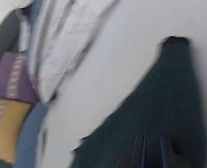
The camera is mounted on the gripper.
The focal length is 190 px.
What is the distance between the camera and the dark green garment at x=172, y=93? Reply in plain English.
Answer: The dark green garment at x=172, y=93 sits about 140 millimetres away.
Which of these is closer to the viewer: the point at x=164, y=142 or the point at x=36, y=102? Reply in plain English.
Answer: Should be the point at x=164, y=142.
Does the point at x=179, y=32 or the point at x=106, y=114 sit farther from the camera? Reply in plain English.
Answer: The more distant is the point at x=106, y=114.
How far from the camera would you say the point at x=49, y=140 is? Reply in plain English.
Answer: Looks like 608 millimetres.
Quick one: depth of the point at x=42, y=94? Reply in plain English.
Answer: Roughly 738 millimetres from the viewpoint.
